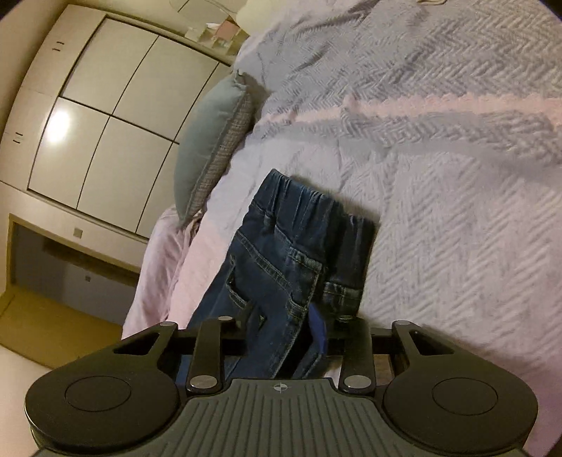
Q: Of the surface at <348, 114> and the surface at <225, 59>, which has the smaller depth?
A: the surface at <348, 114>
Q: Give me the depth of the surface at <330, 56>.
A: roughly 30.6 centimeters
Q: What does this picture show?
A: A tilted view of a bedroom, with a folded dark blue garment on a bed with a grey and pink cover, a cushion and white panelled furniture behind it, and a black gripper along the bottom edge.
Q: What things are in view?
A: Folded dark garment, bed cover, grey-green cushion, white panelled furniture, black gripper
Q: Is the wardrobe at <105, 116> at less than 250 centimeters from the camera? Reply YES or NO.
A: YES
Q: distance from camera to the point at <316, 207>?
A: roughly 18.5 centimeters
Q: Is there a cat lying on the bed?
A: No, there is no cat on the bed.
